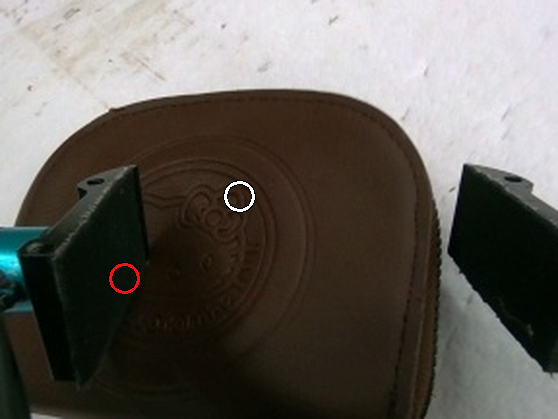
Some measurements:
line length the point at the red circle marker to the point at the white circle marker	3.1 centimetres
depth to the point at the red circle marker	8.8 centimetres
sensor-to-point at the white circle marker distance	9.9 centimetres
